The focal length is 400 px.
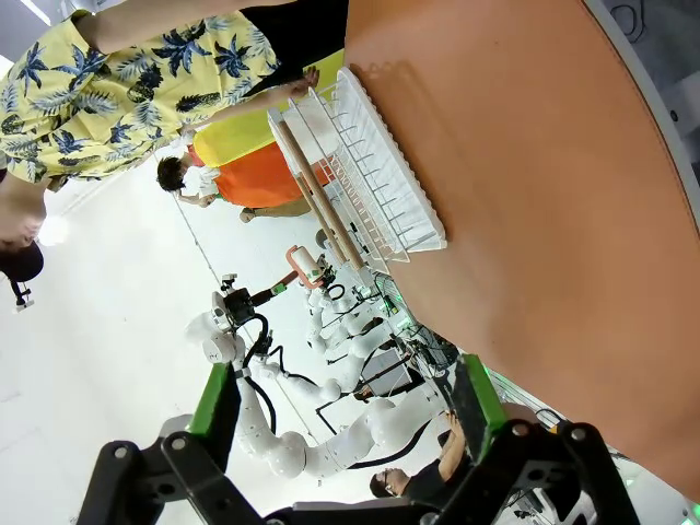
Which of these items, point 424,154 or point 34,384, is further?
point 34,384

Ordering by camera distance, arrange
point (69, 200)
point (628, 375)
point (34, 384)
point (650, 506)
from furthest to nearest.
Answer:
point (69, 200), point (34, 384), point (650, 506), point (628, 375)

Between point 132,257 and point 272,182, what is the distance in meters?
1.961

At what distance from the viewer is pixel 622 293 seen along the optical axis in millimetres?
251

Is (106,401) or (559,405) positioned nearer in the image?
(559,405)

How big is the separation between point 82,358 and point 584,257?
14.652 feet

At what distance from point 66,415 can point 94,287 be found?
1.445 metres

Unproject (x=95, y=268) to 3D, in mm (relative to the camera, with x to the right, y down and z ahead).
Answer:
(-2735, -19, 3639)

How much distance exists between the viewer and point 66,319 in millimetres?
3427

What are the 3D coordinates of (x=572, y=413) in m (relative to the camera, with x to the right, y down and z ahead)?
(0.291, 0.189, 0.440)

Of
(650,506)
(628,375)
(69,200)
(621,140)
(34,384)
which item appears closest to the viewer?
(621,140)

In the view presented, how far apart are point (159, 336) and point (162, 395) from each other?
63.3 centimetres

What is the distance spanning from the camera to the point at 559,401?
0.471 metres

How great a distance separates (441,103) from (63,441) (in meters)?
4.682

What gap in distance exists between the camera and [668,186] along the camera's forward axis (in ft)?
0.542

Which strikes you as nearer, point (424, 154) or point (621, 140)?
point (621, 140)

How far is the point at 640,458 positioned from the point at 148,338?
13.984 ft

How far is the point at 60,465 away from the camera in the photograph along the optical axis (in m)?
3.086

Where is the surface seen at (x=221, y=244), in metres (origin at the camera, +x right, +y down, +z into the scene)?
(-1.414, -0.282, 4.172)

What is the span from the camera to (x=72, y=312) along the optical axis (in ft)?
11.384

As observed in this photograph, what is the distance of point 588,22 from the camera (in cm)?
15.5

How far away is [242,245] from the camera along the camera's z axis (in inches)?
167.10

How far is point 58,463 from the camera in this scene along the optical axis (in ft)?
10.107
